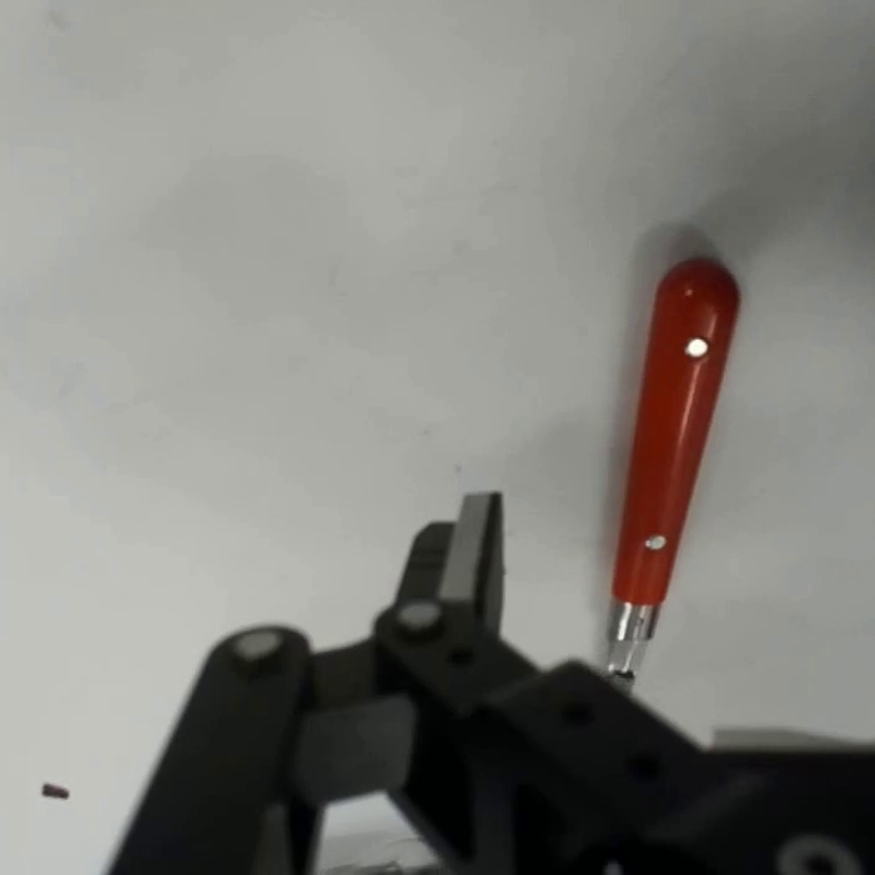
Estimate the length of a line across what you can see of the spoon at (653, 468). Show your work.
Physical span ≈ 1.6 cm
Edges: (626, 463), (696, 476)
Span in pixels = √((696 - 626)² + (476 - 463)²) = 71 px
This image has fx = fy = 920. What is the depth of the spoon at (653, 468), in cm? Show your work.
Depth = focal length · physical span / span in pixels = 920 · 1.6 / 71 = 20.7 cm
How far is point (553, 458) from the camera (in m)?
0.21
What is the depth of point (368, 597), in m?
0.23
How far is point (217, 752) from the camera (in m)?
0.09
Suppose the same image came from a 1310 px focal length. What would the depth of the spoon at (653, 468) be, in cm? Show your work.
Depth = focal length · physical span / span in pixels = 1310 · 1.6 / 71 = 29.5 cm
